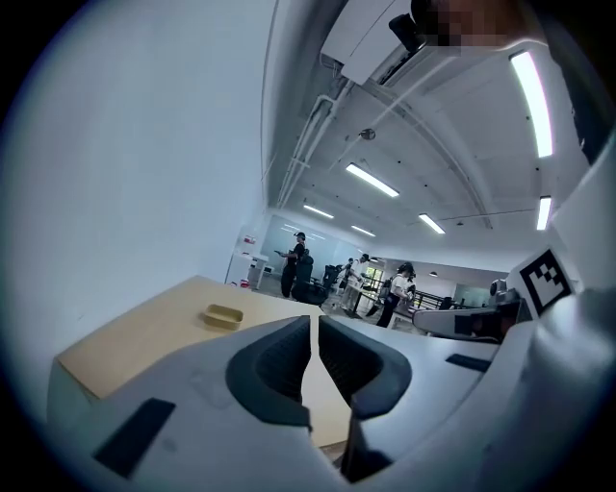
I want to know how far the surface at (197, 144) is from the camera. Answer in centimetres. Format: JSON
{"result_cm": 44.4}
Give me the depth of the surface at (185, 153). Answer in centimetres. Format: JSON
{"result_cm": 39.8}
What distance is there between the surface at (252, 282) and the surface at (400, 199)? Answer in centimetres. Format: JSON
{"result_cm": 471.6}
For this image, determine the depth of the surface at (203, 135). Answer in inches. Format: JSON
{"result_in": 17.6}
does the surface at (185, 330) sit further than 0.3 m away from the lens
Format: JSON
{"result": true}
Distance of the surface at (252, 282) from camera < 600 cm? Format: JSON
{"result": true}
